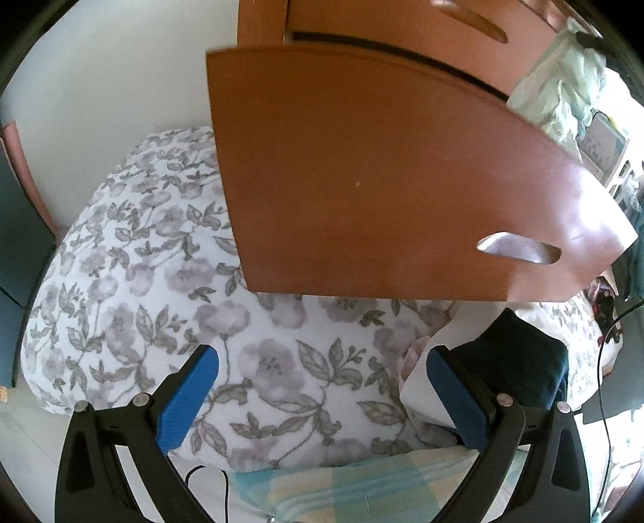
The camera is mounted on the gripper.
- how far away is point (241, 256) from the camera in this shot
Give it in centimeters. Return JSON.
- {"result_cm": 13.3}
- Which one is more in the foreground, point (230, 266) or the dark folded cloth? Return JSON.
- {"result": "dark folded cloth"}
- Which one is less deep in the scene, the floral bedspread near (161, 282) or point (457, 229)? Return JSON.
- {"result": "point (457, 229)"}
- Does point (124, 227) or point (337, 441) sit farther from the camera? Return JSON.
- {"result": "point (124, 227)"}
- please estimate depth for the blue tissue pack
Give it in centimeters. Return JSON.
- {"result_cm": null}
